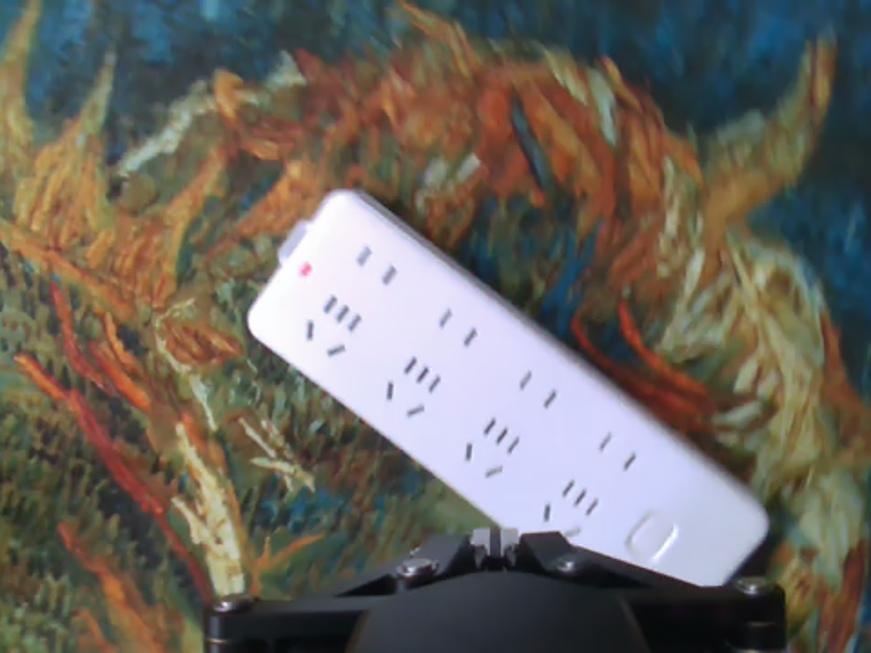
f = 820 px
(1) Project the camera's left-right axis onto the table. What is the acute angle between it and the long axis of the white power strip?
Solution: About 37°
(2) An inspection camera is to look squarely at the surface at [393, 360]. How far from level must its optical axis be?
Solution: About 90°
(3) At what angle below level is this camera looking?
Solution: About 77°
